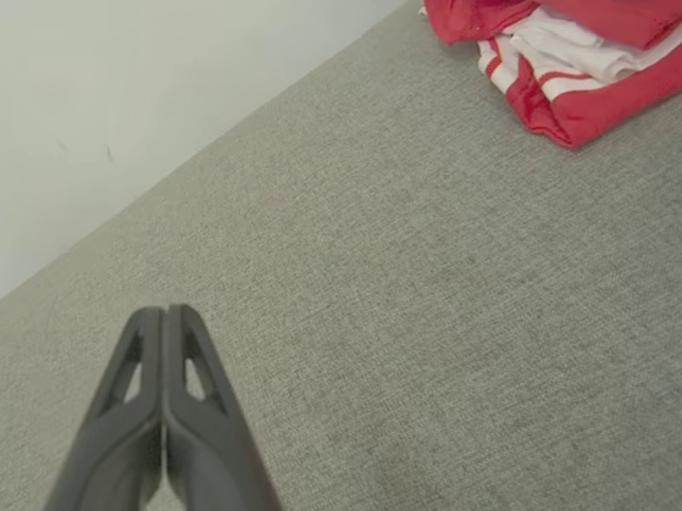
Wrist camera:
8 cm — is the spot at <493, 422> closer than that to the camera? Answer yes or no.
No.
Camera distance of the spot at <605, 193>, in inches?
9.2 in or so.
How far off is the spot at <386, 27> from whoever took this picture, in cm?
The depth is 44.3 cm.
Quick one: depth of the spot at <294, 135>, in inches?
Depth: 15.0 in.
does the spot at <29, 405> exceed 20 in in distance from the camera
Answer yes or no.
No.
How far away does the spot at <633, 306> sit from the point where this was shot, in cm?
That's 19.7 cm.
